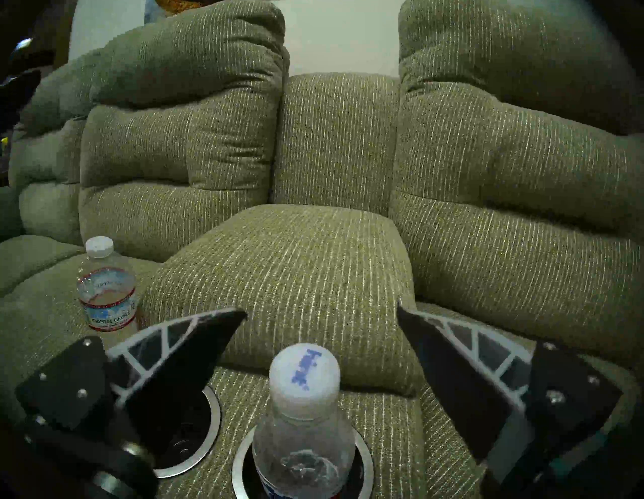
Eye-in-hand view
[INFO] distance from camera to point (405, 171): 19 inches
[INFO] the small bottle @ (105, 289) or the labelled bottle @ (302, 425) farther away: the small bottle
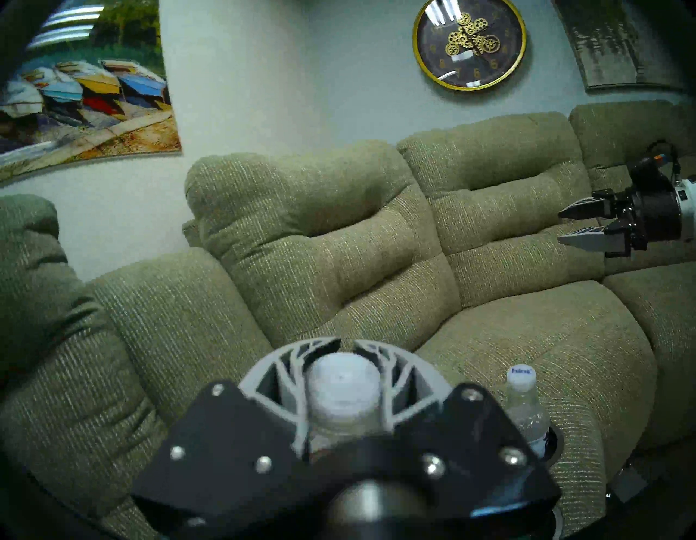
[INFO] distance from camera to the short plain bottle @ (344, 387): 4 inches
[INFO] point (243, 110) or point (378, 115) farther away: point (378, 115)
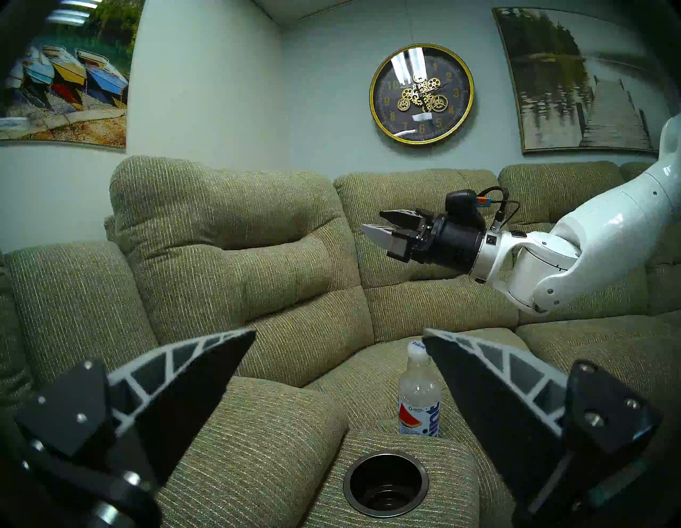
[INFO] distance from camera to point (372, 156): 61 inches
[INFO] point (451, 502) or point (233, 224) farther away: point (233, 224)
